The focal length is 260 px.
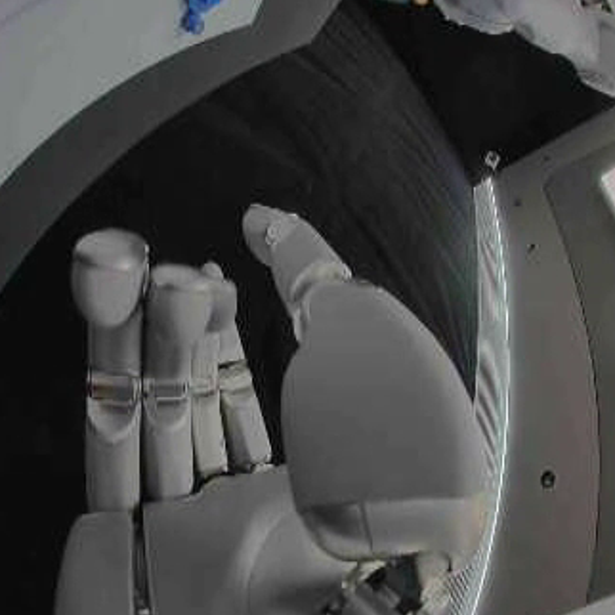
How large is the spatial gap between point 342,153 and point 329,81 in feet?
1.443

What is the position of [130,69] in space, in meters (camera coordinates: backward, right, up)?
(-0.185, -0.176, 0.205)

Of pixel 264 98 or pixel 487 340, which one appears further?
pixel 487 340

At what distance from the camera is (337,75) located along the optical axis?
4.115 feet

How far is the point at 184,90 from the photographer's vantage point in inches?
12.42

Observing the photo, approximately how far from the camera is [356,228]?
986 millimetres

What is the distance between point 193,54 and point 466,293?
5.771 feet

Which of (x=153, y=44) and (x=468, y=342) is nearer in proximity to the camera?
(x=153, y=44)

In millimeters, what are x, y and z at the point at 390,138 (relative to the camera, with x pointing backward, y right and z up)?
(-1403, 516, 810)

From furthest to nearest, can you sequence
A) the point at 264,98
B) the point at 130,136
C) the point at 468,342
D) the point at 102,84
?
1. the point at 468,342
2. the point at 264,98
3. the point at 130,136
4. the point at 102,84

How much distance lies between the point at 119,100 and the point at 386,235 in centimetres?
105.3

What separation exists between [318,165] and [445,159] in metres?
1.722

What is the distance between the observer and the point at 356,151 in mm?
1129

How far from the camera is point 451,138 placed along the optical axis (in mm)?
2395

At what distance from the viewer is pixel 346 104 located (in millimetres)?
1210

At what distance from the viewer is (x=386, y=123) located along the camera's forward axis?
4.697ft

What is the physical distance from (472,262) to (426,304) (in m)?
0.934

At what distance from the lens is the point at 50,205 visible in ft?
0.639

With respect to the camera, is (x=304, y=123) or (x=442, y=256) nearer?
(x=304, y=123)

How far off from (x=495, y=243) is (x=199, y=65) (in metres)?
2.306

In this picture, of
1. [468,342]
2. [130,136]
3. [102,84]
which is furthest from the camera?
[468,342]

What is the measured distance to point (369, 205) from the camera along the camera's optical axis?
1077 millimetres

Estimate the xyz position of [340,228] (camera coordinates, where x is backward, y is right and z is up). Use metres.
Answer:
(-0.934, 0.125, 0.233)
